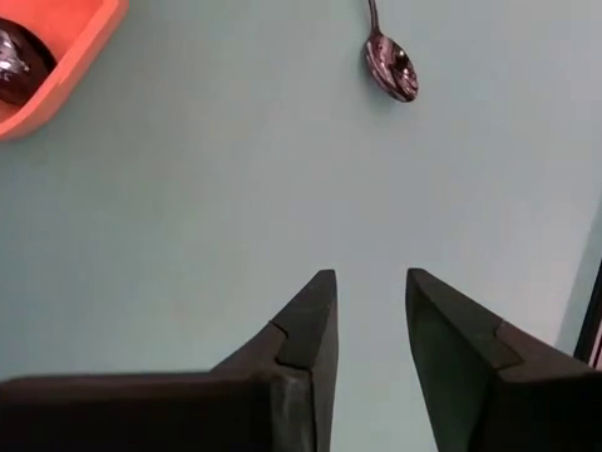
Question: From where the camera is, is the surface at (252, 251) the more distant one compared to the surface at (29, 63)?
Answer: yep

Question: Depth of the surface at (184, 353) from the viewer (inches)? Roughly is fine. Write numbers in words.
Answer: nine inches

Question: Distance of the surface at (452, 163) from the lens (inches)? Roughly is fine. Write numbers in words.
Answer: twelve inches

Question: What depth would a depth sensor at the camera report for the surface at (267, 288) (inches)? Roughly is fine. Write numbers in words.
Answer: ten inches

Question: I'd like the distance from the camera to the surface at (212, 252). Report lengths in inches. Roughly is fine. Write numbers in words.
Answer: nine inches

